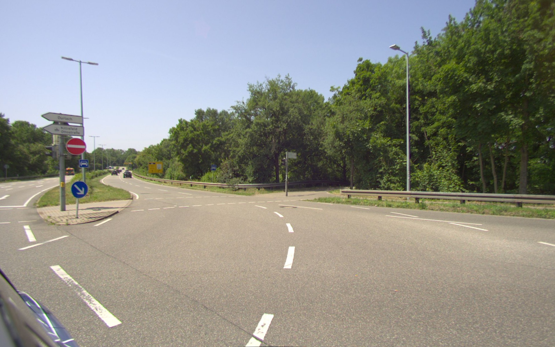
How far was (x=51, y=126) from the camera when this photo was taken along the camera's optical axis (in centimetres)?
1234

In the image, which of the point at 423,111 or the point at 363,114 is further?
the point at 423,111

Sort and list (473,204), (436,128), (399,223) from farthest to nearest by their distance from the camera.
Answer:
(436,128) > (473,204) > (399,223)

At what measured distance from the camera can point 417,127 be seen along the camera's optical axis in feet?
83.8

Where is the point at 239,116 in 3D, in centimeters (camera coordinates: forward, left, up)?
(3065, 360, 578)

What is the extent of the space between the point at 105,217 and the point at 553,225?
14472 millimetres

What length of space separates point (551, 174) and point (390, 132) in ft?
36.4

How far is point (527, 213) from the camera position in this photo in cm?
1080

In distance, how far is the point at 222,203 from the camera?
17.1 m

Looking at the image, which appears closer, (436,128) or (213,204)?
(213,204)

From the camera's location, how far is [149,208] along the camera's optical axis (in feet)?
44.9

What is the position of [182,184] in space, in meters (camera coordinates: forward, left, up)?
(36.87, 11.54, -1.43)

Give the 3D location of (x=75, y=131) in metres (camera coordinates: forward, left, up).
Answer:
(12.94, 8.89, 1.80)

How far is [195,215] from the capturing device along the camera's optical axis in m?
11.2

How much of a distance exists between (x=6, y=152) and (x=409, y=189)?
8067cm

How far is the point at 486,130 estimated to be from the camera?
13.7 m

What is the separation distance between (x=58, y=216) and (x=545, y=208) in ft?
66.3

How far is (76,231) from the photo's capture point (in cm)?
807

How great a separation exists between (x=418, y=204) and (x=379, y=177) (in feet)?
20.1

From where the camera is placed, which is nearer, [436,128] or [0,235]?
[0,235]

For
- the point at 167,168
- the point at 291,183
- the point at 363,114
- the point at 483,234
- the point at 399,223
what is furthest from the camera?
the point at 167,168

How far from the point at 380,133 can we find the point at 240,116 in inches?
492

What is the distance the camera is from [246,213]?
1172cm
